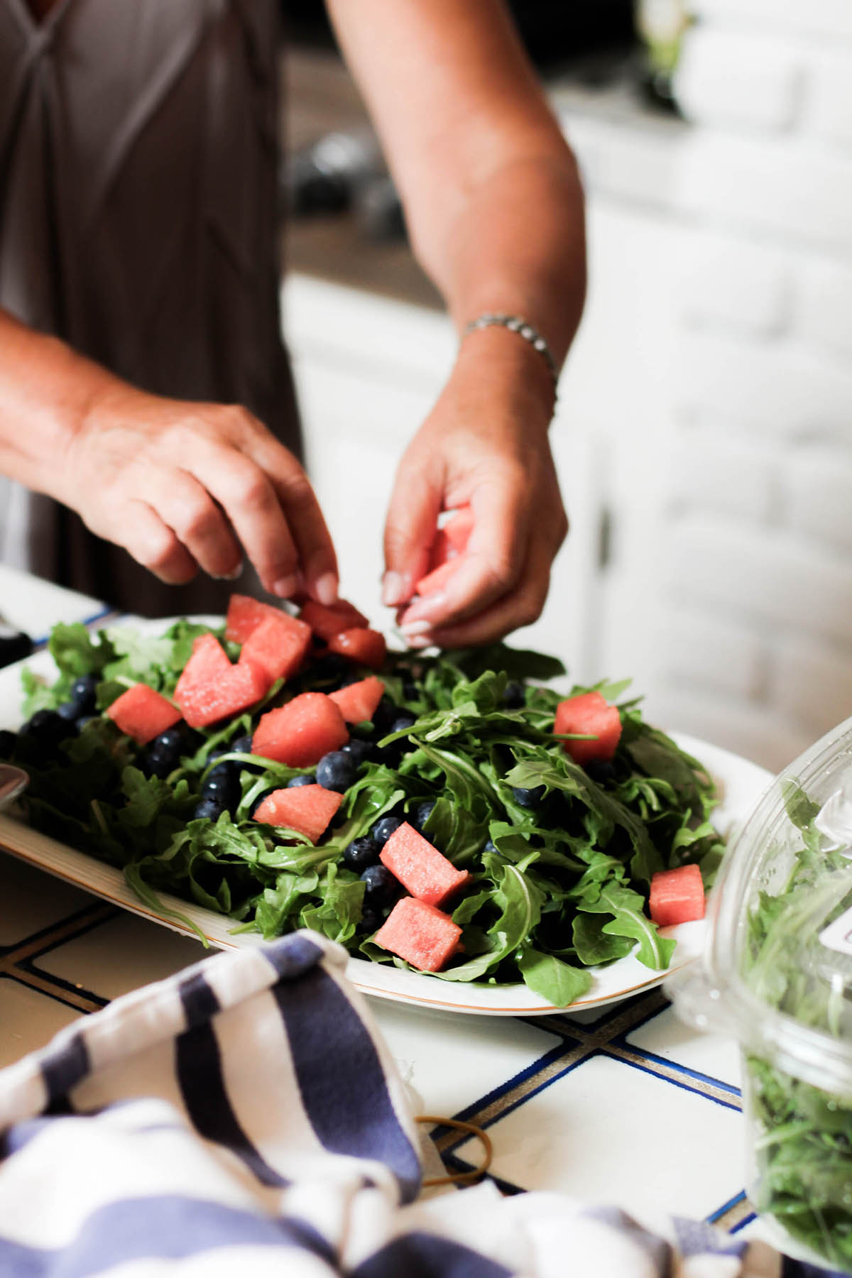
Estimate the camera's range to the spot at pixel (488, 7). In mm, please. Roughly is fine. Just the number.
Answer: 1206
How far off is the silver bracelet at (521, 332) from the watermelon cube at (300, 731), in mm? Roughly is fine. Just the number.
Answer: 300
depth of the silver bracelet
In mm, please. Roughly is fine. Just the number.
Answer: 1096
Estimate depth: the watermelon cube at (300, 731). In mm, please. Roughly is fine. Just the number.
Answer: 890
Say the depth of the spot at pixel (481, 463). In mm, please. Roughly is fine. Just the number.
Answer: 1018
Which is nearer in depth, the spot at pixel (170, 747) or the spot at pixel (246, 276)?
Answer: spot at pixel (170, 747)
